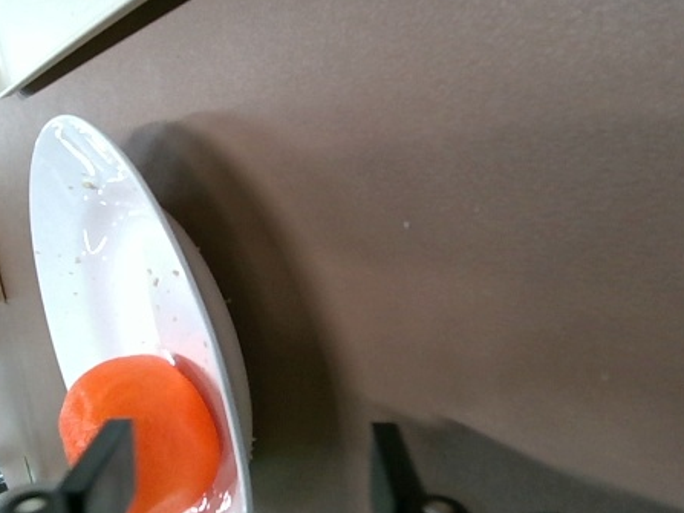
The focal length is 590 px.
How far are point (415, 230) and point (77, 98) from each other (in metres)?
0.249

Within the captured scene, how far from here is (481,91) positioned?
13.0 cm

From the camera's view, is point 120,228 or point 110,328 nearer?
point 120,228

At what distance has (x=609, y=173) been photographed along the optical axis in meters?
0.115

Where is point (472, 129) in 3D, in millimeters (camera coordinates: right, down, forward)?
(29, -29, 134)

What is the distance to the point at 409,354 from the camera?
169 millimetres

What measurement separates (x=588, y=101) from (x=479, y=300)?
5.3cm

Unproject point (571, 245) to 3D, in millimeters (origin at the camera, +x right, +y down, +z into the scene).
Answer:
(46, -2, 124)

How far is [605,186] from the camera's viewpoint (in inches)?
4.57

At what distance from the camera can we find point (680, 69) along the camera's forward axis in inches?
3.99

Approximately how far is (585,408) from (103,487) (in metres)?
0.107

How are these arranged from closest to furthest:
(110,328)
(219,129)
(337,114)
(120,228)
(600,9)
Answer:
(600,9) → (337,114) → (219,129) → (120,228) → (110,328)

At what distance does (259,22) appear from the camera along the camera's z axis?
0.593 feet

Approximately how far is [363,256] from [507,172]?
0.179 feet

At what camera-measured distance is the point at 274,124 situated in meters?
0.188

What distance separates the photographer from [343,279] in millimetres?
182

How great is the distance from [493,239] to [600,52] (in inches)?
1.79

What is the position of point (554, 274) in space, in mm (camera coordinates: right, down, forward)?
(45, 4, 129)

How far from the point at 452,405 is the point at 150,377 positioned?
0.147 meters

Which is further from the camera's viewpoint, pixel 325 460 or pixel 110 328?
pixel 110 328

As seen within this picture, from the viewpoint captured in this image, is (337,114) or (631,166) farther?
(337,114)

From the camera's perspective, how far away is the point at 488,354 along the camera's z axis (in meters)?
0.148

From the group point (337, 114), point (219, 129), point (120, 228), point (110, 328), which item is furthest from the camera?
point (110, 328)
